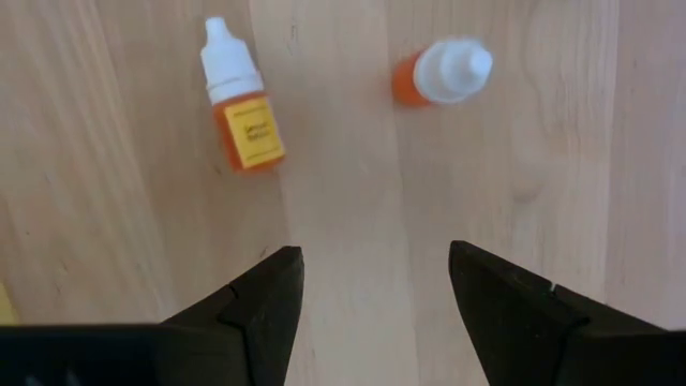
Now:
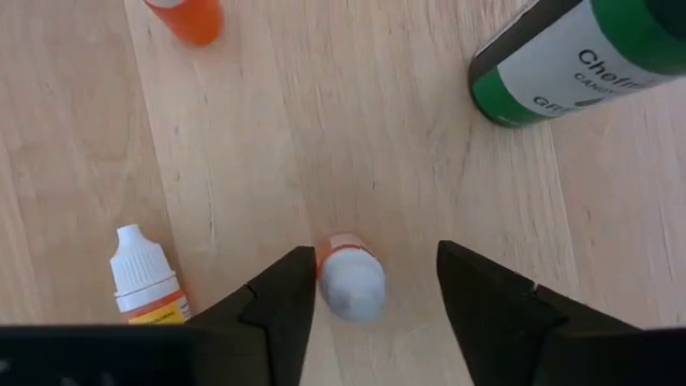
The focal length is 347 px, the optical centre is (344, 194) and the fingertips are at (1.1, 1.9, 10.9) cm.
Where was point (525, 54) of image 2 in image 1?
out of view
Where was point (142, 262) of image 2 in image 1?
[229, 56]
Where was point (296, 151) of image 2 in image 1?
out of view
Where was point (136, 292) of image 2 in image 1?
[227, 83]
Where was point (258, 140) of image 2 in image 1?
out of view
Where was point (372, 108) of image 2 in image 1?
out of view
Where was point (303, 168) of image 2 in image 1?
out of view
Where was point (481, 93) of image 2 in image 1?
out of view
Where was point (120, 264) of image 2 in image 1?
[210, 56]
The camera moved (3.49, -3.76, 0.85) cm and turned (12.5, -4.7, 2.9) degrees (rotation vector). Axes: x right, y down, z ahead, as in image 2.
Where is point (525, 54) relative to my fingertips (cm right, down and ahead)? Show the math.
Same point in image 1: out of view, so can't triangulate
Estimated depth ≈ 9.1 cm
Right of the camera = (x - centre x) × depth / focal length = (525 - 344) × 9.1 / 347 = 4.7 cm
Down from the camera = (y - centre y) × depth / focal length = (54 - 194) × 9.1 / 347 = -3.7 cm
Offset = (right, down, depth) - fingertips = (4.7, -3.7, 9.1) - (1.1, 1.9, 10.9) = (3.6, -5.6, -1.8) cm
Between the fingers? no
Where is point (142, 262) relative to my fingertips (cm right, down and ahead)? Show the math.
Same point in image 1: (229, 56)
Lens distortion: small
Corrected for the turn = (229, 56) rotated by (-12.5, 4.7, -2.9) degrees = (261, 145)
Shift in x = 261 - 142 = 119 px
Pixels from centre = 261 - 344 = -83 px
Depth = (focal length × move right - pixels from centre × move ahead) / shift = (347 × 3.49 - (-83) × 0.85) / 119 = (1211.03 - (-70.55)) / 119 = 1281.58 / 119 = 10.8 cm
Right of the camera = (x - centre x) × depth / focal length = (142 - 344) × 10.8 / 347 = -6.3 cm
Down from the camera = (y - centre y) × depth / focal length = (262 - 194) × 10.8 / 347 = 2.1 cm
Offset = (right, down, depth) - fingertips = (-6.3, 2.1, 10.8) - (1.1, 1.9, 10.9) = (-7.4, 0.2, -0.1) cm
Between the fingers? no
